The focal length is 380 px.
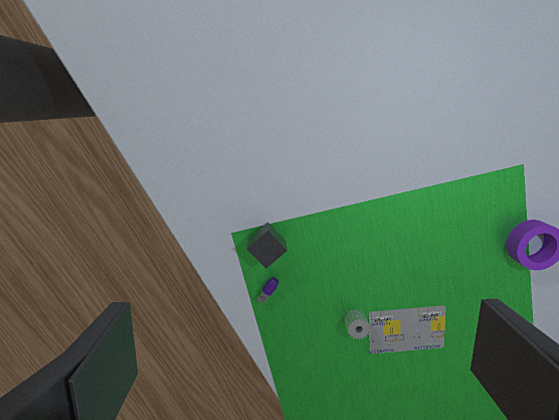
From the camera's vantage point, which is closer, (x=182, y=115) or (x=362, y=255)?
(x=182, y=115)

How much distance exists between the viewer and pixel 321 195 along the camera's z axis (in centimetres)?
38.5

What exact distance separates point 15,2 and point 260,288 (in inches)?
42.10

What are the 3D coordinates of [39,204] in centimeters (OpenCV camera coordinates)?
(-71.1, -1.4, 112.1)

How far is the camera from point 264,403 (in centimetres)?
133.3

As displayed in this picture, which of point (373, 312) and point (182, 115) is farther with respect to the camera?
point (373, 312)

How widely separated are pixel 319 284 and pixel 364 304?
57 millimetres

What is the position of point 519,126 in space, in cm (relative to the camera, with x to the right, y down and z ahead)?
(23.5, -8.1, 37.2)

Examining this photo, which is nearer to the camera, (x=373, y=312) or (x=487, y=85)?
(x=487, y=85)

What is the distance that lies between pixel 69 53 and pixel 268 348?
359mm

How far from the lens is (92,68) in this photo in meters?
0.347

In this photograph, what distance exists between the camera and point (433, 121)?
368 millimetres

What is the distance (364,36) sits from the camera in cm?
34.6

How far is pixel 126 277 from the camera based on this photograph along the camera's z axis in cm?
119.0

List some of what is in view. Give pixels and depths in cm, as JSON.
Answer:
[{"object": "gear", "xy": [357, 323], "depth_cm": 40.1}, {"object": "card", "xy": [406, 329], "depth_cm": 42.8}, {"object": "cube", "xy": [266, 245], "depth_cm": 36.7}, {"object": "plug", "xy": [267, 289], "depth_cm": 39.7}]

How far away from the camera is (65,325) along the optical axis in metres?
1.230

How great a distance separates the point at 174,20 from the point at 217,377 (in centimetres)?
121.9

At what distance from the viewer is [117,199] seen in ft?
3.686
